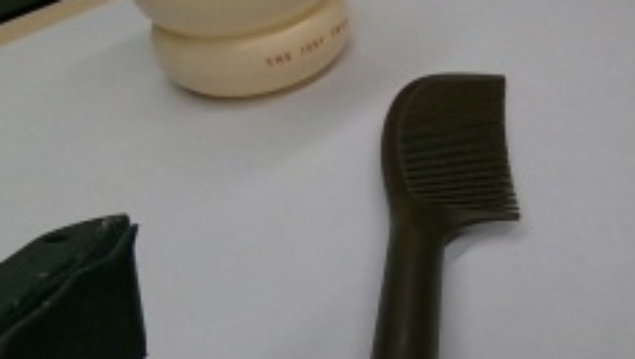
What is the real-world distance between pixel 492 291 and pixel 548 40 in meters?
0.171

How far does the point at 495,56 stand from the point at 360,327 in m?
0.174

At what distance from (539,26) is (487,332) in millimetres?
203

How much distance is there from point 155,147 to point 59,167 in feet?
0.139

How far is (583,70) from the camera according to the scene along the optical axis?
27.4 centimetres

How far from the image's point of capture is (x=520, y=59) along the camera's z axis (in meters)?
0.290

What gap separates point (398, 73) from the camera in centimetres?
29.6

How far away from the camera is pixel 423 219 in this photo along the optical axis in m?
0.196

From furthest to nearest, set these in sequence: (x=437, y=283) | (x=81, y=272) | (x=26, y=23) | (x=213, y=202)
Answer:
(x=26, y=23) > (x=213, y=202) > (x=437, y=283) > (x=81, y=272)

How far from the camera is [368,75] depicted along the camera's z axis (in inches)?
11.78

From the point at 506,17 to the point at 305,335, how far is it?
0.743 ft

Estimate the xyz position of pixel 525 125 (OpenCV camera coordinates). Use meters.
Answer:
(0.089, -0.023, 0.248)

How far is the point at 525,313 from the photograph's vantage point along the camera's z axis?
0.568 feet

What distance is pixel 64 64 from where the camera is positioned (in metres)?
0.364

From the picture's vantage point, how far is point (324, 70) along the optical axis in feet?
1.021

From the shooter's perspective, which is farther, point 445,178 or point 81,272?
point 445,178

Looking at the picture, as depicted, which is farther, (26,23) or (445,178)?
(26,23)

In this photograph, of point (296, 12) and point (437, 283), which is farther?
point (296, 12)

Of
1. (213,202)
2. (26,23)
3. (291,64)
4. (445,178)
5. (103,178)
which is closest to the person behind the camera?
(445,178)

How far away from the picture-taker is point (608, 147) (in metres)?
0.227

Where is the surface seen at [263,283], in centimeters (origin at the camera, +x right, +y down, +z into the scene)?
(-1.7, 3.5, 20.2)

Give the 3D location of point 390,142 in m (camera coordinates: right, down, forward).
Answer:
(0.030, -0.014, 0.237)

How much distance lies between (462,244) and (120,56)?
0.246 m
